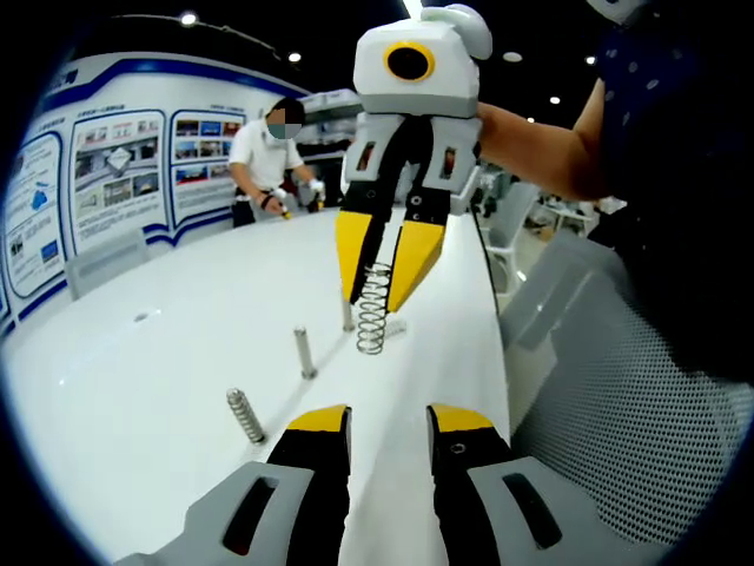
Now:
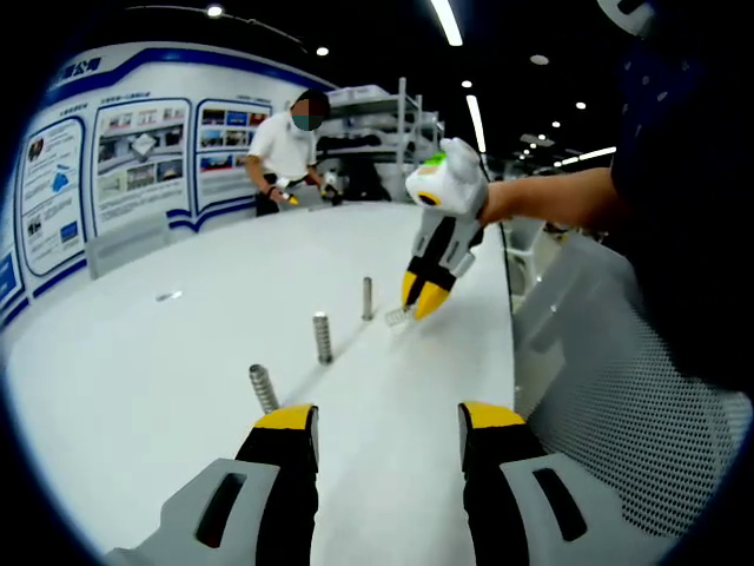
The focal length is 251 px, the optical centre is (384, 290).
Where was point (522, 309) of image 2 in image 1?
[508, 310]
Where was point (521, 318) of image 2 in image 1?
[508, 319]
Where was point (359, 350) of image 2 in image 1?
[342, 363]
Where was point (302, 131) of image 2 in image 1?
[276, 139]
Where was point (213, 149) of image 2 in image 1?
[188, 160]
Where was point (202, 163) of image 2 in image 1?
[177, 175]
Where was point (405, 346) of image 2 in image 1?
[389, 355]
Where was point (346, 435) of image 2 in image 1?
hidden
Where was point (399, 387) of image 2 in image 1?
[386, 400]
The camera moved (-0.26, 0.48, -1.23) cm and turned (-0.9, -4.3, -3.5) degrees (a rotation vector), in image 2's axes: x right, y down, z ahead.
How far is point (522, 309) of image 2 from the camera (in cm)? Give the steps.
In image 1: (508, 310)
Lens distortion: too large to triangulate
Depth: about 33.4 cm
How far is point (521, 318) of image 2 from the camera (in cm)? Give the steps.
In image 1: (508, 319)
Lens distortion: too large to triangulate
Depth: about 32.3 cm
